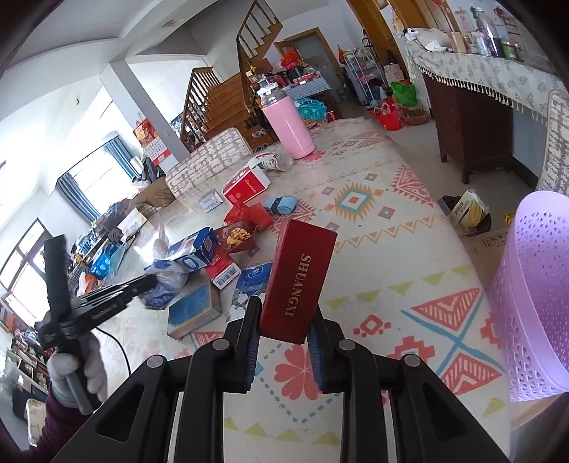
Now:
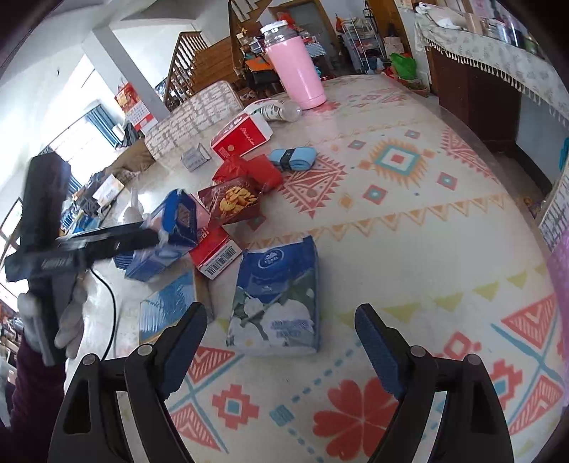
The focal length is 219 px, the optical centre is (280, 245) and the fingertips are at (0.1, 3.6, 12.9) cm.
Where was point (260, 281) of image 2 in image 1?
[248, 284]
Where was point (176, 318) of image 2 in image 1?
[196, 313]
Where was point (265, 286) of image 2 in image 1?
[250, 286]
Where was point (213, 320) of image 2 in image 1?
[221, 314]
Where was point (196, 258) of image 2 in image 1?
[210, 274]
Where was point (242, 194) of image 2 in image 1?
[241, 233]
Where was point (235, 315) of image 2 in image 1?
[232, 304]
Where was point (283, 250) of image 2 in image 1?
[263, 266]
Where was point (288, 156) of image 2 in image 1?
[277, 203]
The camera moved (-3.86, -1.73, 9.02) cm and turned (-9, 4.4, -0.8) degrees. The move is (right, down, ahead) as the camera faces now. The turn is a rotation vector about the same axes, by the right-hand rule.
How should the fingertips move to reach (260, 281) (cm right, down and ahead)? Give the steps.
In image 1: (248, 284)
Lens distortion: small
Without the rotation = (248, 284) rotated by (9, -4.4, 0.8) degrees = (231, 249)
Disparity in y = 249 - 281 = -32 px
Pixels from centre = 249 - 245 = 4 px
Depth = (focal length * move down - pixels from centre * move ahead) / disparity = (219 * (-1.73) - 4 * 9.02) / (-32) = (-378.87 - 36.08) / (-32) = -414.95 / (-32) = 13.0 cm
Right of the camera = (x - centre x) * depth / focal length = (260 - 280) * 13.0 / 219 = -1.2 cm
Down from the camera = (y - centre y) * depth / focal length = (281 - 245) * 13.0 / 219 = 2.1 cm
Offset = (right, down, depth) - fingertips = (-1.2, 2.1, 13.0) - (0.1, 3.6, 12.9) = (-1.3, -1.5, 0.1) cm
Is that point where the fingertips would close? maybe
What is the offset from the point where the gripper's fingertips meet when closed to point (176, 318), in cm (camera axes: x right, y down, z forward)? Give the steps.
In image 1: (196, 313)
Lens distortion: large, but it mostly cancels out here
Without the rotation = (196, 313) rotated by (9, -4.4, 0.8) degrees = (179, 277)
Disparity in y = 277 - 318 = -41 px
Pixels from centre = 277 - 245 = 32 px
Depth = (focal length * move down - pixels from centre * move ahead) / disparity = (219 * (-1.73) - 32 * 9.02) / (-41) = (-378.87 - 288.64) / (-41) = -667.51 / (-41) = 16.3 cm
Right of the camera ~ -8.8 cm
Down from the camera ~ 6.1 cm
Offset = (right, down, depth) - fingertips = (-8.8, 6.1, 16.3) - (0.1, 3.6, 12.9) = (-8.9, 2.5, 3.4) cm
Is that point where the fingertips would close? no
